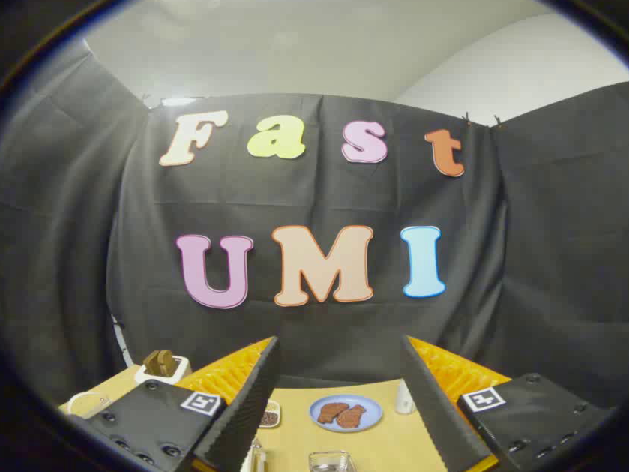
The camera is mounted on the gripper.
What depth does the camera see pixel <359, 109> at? 975mm.
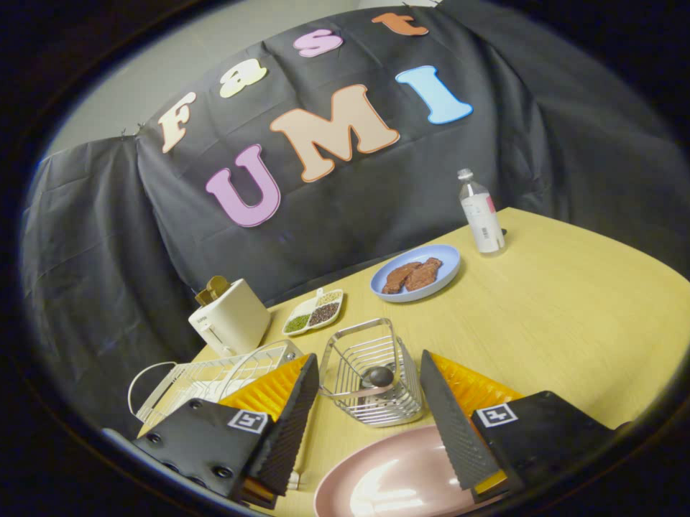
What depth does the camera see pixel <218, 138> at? 727mm.
